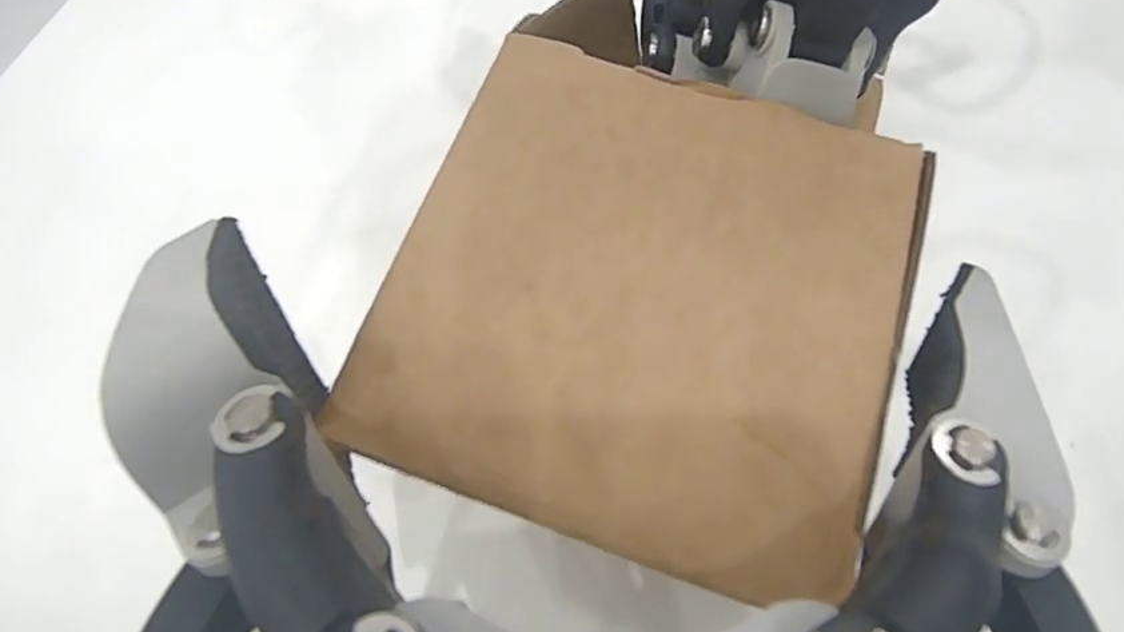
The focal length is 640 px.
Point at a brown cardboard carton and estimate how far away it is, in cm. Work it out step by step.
Pixel: (637, 324)
Edge pixels: (414, 221), (888, 395)
Apparent size = √((888 − 414)² + (395 − 221)²) = 505 px
Actual size ≈ 8.3 cm
Depth = focal length × actual size ÷ apparent size = 640 × 8.3 ÷ 505 = 10.5 cm
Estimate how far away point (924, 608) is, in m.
0.065
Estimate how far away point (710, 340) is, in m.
0.098
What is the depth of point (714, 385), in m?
0.095
